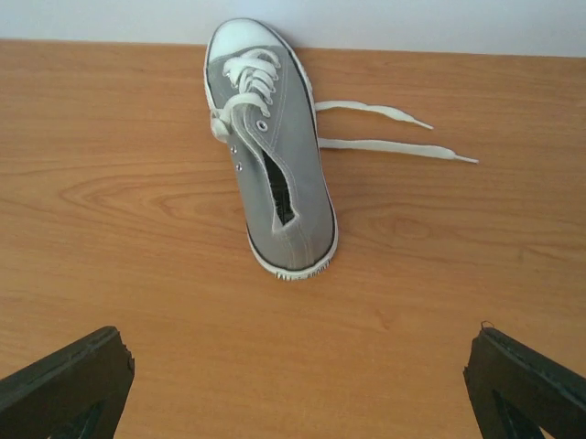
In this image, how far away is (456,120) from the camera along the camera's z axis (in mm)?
311

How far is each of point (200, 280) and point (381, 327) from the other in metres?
0.14

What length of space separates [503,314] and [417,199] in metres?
0.10

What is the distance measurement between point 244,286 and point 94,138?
0.22 meters

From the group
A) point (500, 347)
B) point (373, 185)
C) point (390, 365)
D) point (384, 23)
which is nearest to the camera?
point (500, 347)

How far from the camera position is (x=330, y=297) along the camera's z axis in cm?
25.7

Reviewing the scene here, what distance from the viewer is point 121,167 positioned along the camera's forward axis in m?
0.33

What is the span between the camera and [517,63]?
0.33m

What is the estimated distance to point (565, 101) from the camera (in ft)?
1.01

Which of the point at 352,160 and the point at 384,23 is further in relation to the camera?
the point at 384,23

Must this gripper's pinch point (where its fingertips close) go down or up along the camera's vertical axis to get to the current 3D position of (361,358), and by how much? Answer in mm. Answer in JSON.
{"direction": "down", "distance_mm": 59}

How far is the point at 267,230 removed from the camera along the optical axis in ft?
0.75

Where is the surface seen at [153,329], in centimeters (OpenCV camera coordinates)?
(-10.3, 8.1, 26.1)

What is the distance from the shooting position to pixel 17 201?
0.33 metres

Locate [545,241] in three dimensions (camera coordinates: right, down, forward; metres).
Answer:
(0.183, 0.017, 0.258)

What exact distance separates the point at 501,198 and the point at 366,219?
0.345 feet

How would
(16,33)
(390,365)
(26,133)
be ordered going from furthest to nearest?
1. (16,33)
2. (26,133)
3. (390,365)

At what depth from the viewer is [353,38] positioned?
35.6cm

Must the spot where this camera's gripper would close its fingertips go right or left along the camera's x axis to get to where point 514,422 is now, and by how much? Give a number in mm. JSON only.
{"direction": "right", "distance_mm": 48}

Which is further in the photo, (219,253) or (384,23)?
(384,23)

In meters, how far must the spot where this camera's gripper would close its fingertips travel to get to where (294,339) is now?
0.16

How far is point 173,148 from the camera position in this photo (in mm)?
332

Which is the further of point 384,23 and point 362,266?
point 384,23

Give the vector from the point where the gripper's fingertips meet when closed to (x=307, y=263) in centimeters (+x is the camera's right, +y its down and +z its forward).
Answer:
(0.8, -0.4, 14.4)

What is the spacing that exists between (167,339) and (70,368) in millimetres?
202

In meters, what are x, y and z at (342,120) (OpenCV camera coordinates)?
(0.045, -0.089, 0.325)

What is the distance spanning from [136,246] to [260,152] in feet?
0.45
